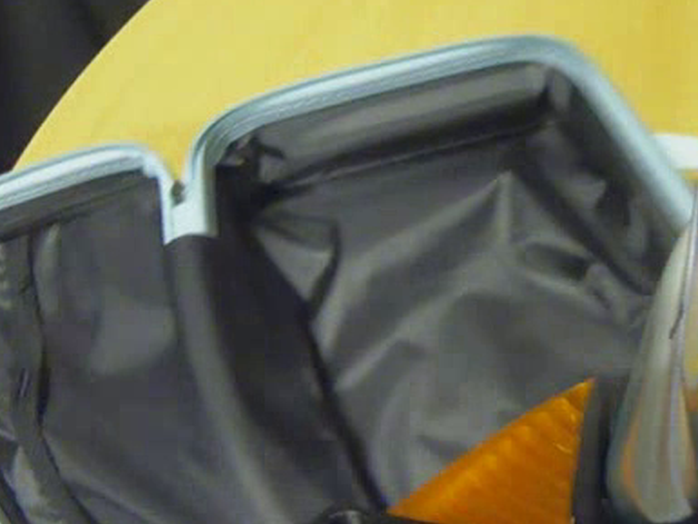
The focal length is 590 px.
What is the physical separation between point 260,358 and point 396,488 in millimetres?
88

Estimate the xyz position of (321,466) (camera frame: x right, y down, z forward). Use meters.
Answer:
(-0.023, 0.100, 0.247)

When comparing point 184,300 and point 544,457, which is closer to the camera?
point 544,457

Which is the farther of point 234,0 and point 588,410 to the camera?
point 234,0

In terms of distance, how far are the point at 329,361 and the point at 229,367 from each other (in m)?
0.070

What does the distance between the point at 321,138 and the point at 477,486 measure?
259mm

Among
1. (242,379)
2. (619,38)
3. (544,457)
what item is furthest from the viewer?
(619,38)

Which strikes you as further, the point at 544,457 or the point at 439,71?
the point at 439,71

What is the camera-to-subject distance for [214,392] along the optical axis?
0.781 feet

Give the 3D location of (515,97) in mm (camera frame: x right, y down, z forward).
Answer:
(93, -107, 309)

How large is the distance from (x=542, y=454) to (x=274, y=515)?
148mm

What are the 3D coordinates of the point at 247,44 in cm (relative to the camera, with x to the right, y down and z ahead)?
(-9.9, -18.7, 45.3)

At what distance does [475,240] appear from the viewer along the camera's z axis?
31.0 centimetres

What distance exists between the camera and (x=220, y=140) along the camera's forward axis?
309mm

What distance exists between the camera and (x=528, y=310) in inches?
11.18

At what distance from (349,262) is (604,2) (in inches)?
12.84

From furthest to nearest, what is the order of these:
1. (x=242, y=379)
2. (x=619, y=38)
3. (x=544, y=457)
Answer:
(x=619, y=38) > (x=242, y=379) > (x=544, y=457)

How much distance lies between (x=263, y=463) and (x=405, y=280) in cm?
13.8

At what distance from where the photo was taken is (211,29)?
0.475 m

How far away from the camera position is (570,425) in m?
0.116

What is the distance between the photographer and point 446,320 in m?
0.294

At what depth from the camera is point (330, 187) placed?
13.57 inches

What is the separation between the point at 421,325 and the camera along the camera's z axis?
0.970 ft
